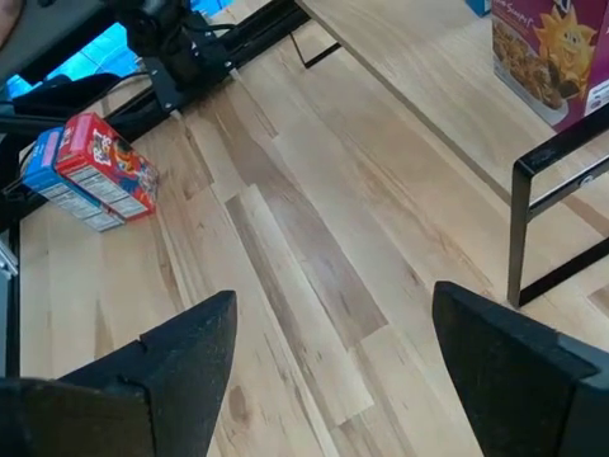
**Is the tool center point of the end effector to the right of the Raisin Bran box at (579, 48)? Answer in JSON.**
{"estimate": false}

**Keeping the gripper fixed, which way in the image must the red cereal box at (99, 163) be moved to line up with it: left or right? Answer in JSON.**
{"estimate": "right"}

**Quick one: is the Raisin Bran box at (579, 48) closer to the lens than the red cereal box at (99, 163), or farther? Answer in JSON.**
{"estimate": "closer"}

